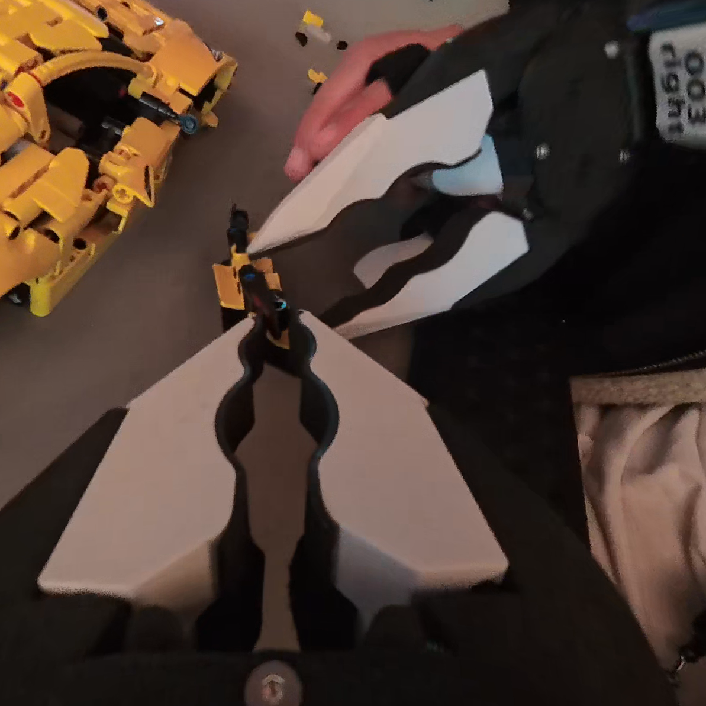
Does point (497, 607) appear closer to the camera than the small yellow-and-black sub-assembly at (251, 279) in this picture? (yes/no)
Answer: yes
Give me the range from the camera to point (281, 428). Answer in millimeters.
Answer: 195 millimeters
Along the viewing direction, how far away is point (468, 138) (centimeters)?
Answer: 18 centimeters
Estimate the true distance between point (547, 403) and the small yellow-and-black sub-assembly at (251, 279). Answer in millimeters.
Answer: 182 millimeters
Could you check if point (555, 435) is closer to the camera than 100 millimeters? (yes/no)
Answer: no
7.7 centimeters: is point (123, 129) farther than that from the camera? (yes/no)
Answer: yes
